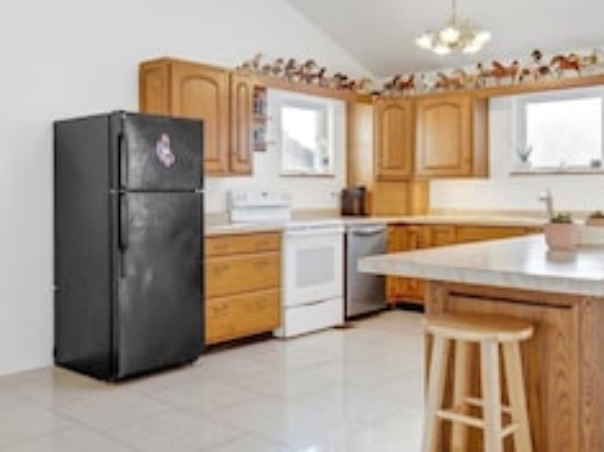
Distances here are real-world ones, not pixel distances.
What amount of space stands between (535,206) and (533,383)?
426cm

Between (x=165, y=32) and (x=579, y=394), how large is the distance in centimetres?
389

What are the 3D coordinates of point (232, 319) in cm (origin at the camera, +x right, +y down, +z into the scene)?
(-52, 66, 487)

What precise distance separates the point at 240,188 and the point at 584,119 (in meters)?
3.03

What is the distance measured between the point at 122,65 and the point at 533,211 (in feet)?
12.7

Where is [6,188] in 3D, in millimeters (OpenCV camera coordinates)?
(-1858, -236, 4082)

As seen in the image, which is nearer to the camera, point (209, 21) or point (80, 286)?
point (80, 286)

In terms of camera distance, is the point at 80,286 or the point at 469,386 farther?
the point at 80,286

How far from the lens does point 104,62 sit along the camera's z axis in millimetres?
4609

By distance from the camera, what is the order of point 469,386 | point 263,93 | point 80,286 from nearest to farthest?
point 469,386 < point 80,286 < point 263,93

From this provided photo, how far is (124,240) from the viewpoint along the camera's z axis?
12.9 ft

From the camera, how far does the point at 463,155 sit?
646 centimetres

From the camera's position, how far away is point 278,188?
6260 millimetres

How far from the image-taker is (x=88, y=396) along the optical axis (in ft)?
12.3

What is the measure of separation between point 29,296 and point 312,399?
1899mm

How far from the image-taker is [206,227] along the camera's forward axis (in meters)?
4.87

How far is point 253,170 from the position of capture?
5.66m

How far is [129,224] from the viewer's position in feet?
12.9

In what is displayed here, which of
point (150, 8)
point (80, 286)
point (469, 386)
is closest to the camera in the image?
point (469, 386)

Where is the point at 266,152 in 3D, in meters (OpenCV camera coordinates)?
(-0.36, -0.66, 6.11)

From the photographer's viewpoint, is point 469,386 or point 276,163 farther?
point 276,163

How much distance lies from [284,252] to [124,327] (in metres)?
1.62

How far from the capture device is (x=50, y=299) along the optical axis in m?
4.33
